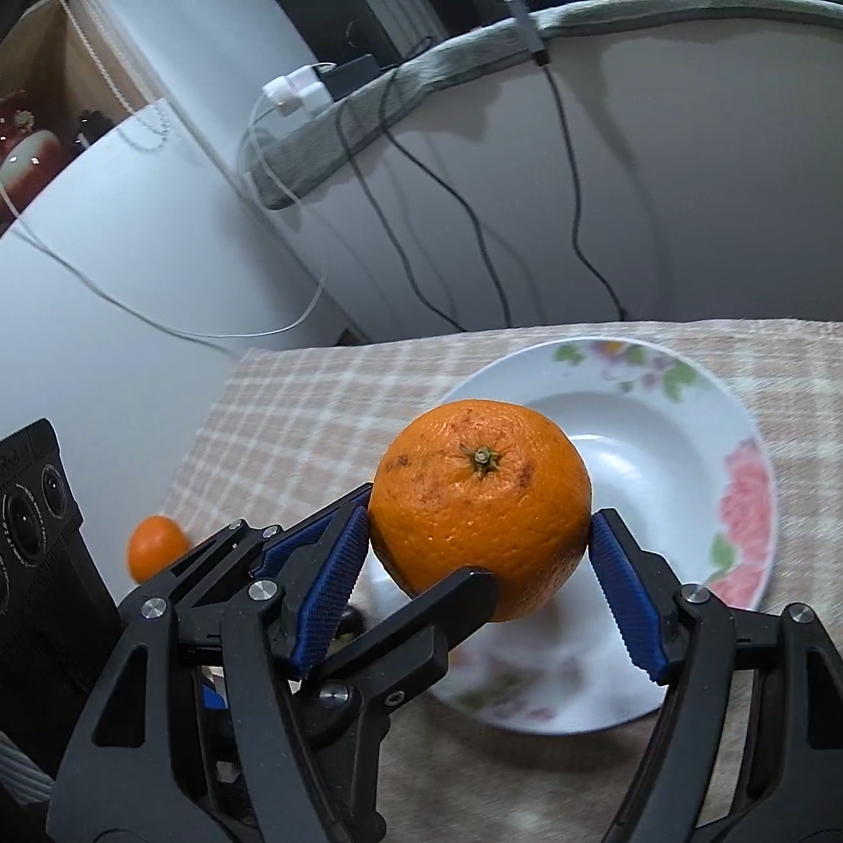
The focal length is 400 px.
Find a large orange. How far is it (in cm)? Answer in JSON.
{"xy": [487, 484], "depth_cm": 10.3}
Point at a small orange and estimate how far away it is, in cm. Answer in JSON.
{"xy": [159, 543], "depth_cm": 26.1}
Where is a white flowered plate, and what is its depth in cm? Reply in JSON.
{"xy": [671, 449], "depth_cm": 16.3}
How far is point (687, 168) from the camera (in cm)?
26.9
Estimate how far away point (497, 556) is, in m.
0.097
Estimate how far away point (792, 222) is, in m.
0.256
